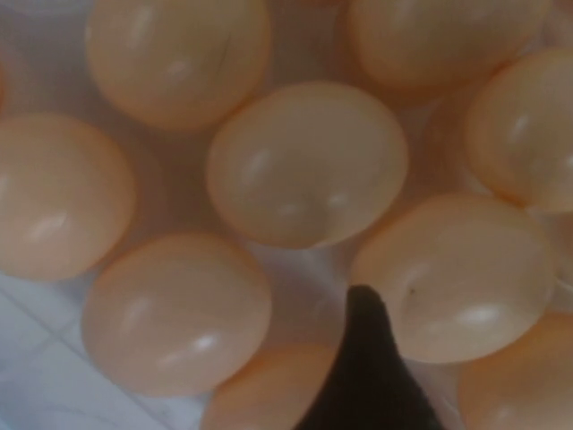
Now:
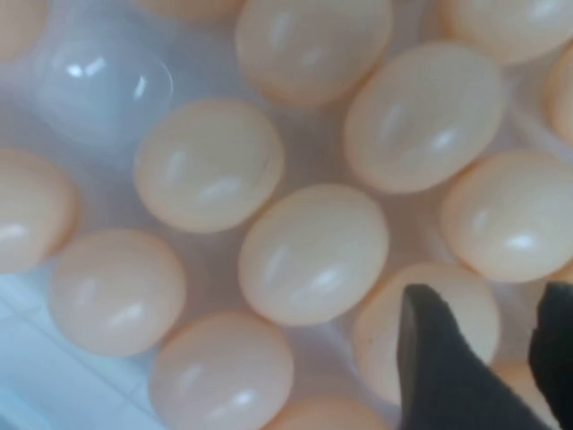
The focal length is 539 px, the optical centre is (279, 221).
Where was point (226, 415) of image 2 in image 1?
[182, 361]
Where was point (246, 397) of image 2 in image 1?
[210, 340]
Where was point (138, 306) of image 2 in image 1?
[67, 217]
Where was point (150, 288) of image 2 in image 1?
[87, 192]
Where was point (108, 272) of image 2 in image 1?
[28, 167]
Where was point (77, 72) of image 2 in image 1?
out of view
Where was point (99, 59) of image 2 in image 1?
out of view
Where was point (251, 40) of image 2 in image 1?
out of view
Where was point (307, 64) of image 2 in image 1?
out of view
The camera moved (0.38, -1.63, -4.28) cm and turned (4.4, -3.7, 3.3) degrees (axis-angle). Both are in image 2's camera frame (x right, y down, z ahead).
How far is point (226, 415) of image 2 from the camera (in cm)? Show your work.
Same point in image 1: (182, 361)
Lens distortion: small
Without the rotation = (182, 361) rotated by (-4.4, 3.7, -3.3) degrees = (225, 409)
Shift in y = 409 − 415 = -6 px, too small to triangulate
Estimated depth ≈ 17.6 cm
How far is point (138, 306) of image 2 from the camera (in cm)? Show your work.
Same point in image 1: (67, 217)
Lens distortion: small
Without the rotation = (67, 217) rotated by (-4.4, 3.7, -3.3) degrees = (107, 269)
Shift in y = 269 − 306 = -37 px
Pixels from centre = 269 − 221 = 48 px
Depth = (focal length × move down − pixels from centre × move ahead) / shift = (539 × (-1.63) − 48 × (-4.28)) / (-37) = (-878.57 − (-205.44)) / (-37) = -673.13 / (-37) = 18.2 cm
